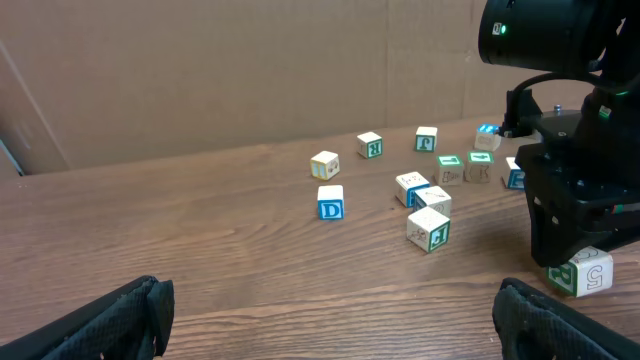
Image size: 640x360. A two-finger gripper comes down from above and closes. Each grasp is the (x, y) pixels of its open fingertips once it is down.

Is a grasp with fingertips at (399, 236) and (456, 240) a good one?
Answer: Yes

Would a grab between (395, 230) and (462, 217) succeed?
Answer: Yes

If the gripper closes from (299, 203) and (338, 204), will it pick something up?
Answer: No

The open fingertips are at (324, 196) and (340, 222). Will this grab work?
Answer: Yes

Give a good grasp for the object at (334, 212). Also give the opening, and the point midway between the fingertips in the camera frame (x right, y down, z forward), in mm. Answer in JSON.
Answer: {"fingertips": [[312, 208], [352, 207]], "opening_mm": 50, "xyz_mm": [14, 34, 399]}

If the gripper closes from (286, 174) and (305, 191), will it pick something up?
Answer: No

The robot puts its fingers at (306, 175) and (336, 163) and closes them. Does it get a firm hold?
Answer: Yes

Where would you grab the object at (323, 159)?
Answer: [[304, 173], [346, 168]]

